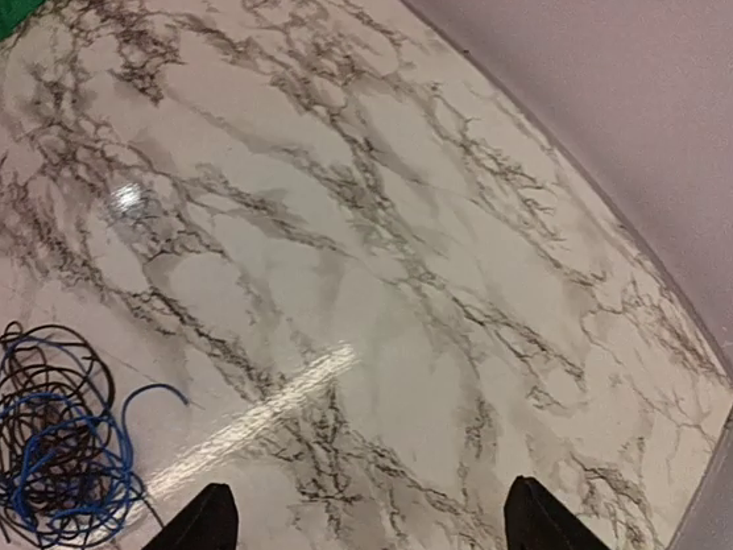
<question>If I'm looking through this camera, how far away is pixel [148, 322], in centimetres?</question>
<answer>25.8 centimetres</answer>
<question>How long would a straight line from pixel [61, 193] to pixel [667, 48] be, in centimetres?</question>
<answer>51.4 centimetres</answer>
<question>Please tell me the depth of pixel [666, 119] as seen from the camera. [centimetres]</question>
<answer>35.1 centimetres</answer>
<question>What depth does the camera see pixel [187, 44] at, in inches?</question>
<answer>14.4 inches</answer>
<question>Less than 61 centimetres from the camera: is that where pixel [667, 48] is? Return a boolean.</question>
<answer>True</answer>
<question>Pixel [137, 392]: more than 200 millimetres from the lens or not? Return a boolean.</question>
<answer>True</answer>
